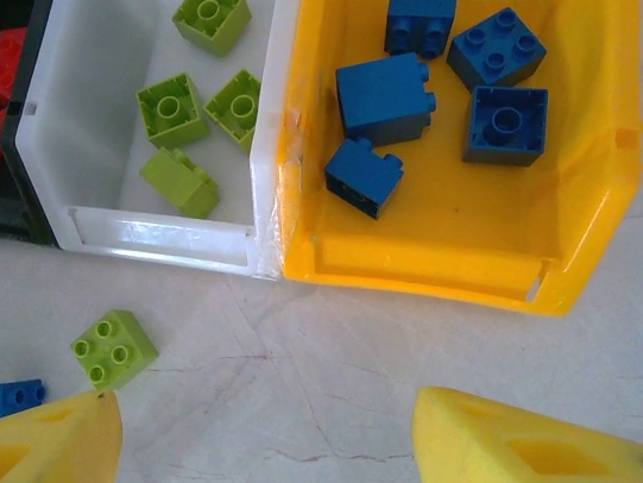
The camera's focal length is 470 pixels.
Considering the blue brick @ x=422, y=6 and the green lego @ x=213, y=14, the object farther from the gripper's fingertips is the green lego.
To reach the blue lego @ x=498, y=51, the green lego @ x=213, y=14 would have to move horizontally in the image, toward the right.
